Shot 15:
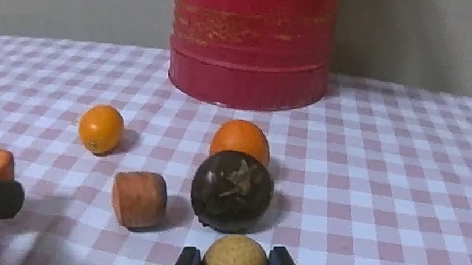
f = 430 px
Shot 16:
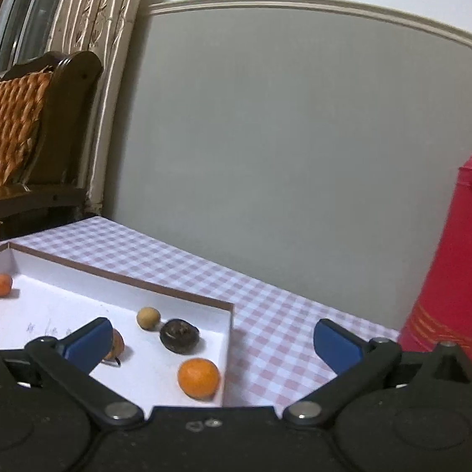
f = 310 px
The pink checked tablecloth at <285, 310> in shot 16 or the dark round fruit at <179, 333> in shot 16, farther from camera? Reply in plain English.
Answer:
The pink checked tablecloth is deeper.
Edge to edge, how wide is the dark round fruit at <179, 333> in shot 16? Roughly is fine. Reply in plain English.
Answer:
About 44 mm.
